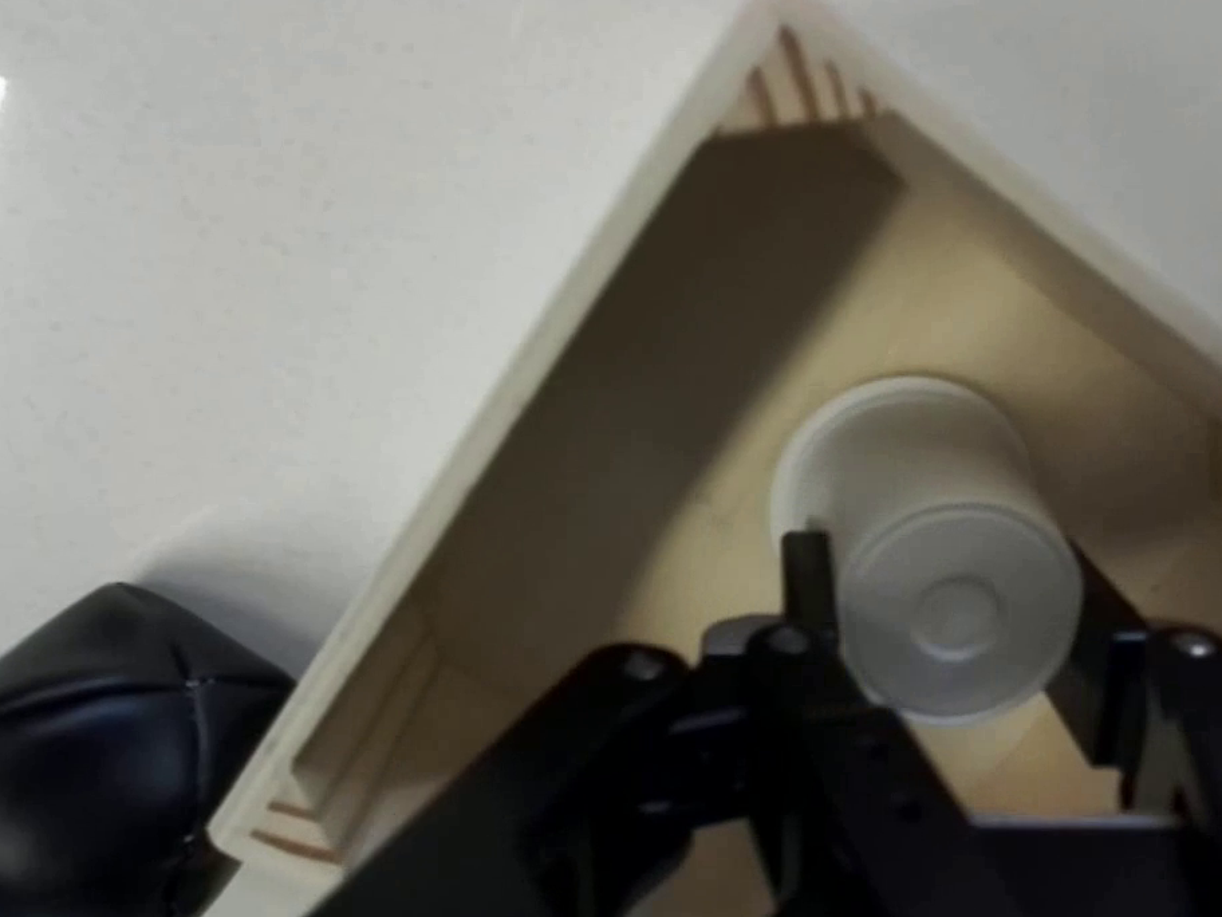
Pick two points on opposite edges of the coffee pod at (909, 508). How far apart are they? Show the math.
True span ≈ 6.4 cm
Edge pixels: (843, 394), (1022, 703)
Apparent span = √((1022 − 843)² + (703 − 394)²) = 357 px
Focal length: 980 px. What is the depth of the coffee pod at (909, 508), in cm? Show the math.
Depth = focal length × true span / apparent span = 980 × 6.4 / 357 = 17.6 cm
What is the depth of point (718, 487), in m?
0.188
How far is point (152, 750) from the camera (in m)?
0.153
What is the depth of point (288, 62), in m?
0.157
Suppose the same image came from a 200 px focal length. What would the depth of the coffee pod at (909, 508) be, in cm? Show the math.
Depth = focal length × true span / apparent span = 200 × 6.4 / 357 = 3.6 cm
